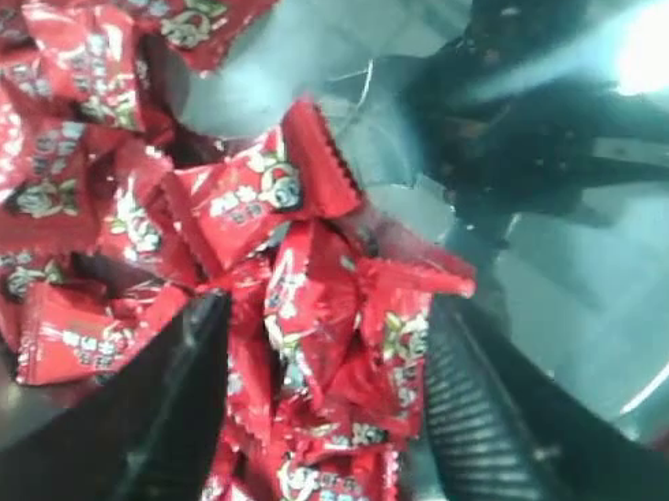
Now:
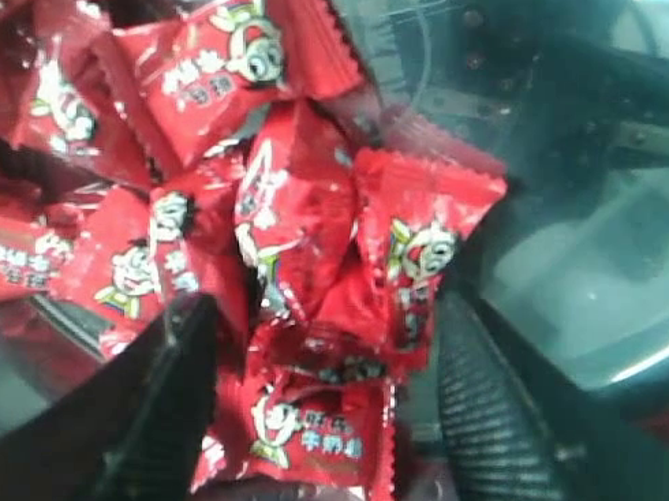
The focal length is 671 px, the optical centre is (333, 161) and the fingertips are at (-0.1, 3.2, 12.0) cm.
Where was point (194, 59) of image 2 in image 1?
[235, 191]
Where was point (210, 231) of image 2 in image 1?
[243, 319]
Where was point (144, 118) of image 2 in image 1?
[195, 234]
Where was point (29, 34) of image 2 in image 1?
[110, 174]
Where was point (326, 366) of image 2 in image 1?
[339, 433]
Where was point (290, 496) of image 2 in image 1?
out of view
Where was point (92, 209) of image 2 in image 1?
[149, 303]
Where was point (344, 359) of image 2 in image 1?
[353, 427]
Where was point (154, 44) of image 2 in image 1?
[204, 179]
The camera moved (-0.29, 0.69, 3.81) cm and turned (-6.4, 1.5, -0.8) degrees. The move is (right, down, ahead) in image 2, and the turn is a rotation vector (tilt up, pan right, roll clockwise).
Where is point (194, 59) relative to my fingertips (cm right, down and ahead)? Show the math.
Match in image 1: (235, 191)
Lens distortion: small
Without the rotation = (235, 191) rotated by (6.4, -1.5, 0.8) degrees = (217, 114)
Parallax in y = 114 − 59 = 55 px
Pixels from centre = 114 − 161 = -47 px
Depth = (focal length × move down − pixels from centre × move ahead) / parallax = (671 × 0.69 − (-47) × 3.81) / 55 = (462.99 − (-179.07)) / 55 = 642.06 / 55 = 11.7 cm
Right of the camera = (x − centre x) × depth / focal length = (194 − 333) × 11.7 / 671 = -2.4 cm
Down from the camera = (y − centre y) × depth / focal length = (59 − 161) × 11.7 / 671 = -1.8 cm
From the fingertips = (right, down, depth) − fingertips = (-2.4, -1.8, 11.7) − (-0.1, 3.2, 12.0) = (-2.3, -5.0, -0.3) cm
Would the fingertips close on that exact spot? no
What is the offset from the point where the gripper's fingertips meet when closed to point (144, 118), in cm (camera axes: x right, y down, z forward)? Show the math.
Match in image 1: (195, 234)
Lens distortion: small
Without the rotation = (195, 234) rotated by (6.4, -1.5, 0.8) degrees = (177, 157)
Parallax in y = 157 − 118 = 39 px
Pixels from centre = 157 − 161 = -4 px
Depth = (focal length × move down − pixels from centre × move ahead) / parallax = (671 × 0.69 − (-4) × 3.81) / 39 = (462.99 − (-15.24)) / 39 = 478.23 / 39 = 12.3 cm
Right of the camera = (x − centre x) × depth / focal length = (144 − 333) × 12.3 / 671 = -3.5 cm
Down from the camera = (y − centre y) × depth / focal length = (118 − 161) × 12.3 / 671 = -0.8 cm
From the fingertips = (right, down, depth) − fingertips = (-3.5, -0.8, 12.3) − (-0.1, 3.2, 12.0) = (-3.4, -4.0, 0.3) cm
Would the fingertips close on that exact spot? no
